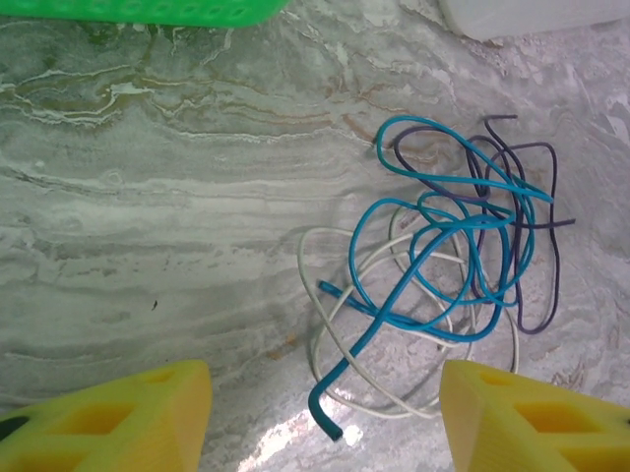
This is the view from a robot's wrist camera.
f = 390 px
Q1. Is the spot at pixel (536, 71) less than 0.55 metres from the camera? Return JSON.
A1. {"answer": true}

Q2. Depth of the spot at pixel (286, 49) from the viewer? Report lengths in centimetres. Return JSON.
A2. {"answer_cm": 14.3}

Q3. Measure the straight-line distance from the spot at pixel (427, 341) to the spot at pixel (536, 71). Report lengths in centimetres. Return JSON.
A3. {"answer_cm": 19.1}

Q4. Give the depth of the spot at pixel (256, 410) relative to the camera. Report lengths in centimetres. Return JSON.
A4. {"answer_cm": 11.7}

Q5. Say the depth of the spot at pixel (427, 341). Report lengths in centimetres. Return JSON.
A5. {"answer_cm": 15.7}

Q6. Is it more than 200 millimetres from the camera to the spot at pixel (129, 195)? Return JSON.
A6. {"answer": false}

